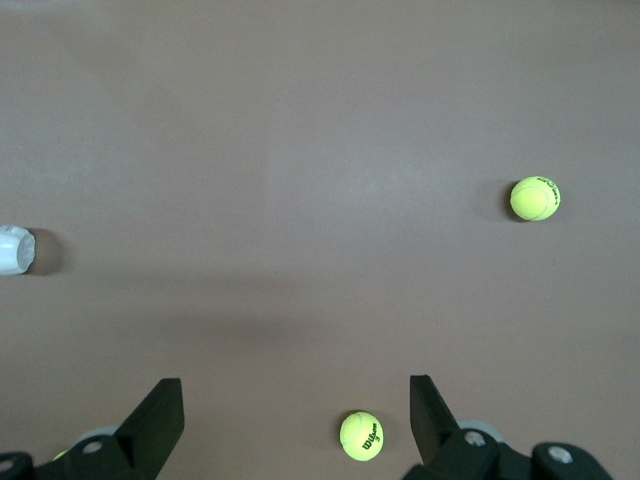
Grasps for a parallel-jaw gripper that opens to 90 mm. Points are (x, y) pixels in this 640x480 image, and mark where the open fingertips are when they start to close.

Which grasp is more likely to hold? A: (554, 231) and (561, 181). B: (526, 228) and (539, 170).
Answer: B

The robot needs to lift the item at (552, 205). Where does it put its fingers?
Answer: [[530, 171], [532, 226]]

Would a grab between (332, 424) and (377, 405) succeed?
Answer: No

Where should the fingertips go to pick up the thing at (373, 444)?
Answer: [[334, 437], [388, 428]]

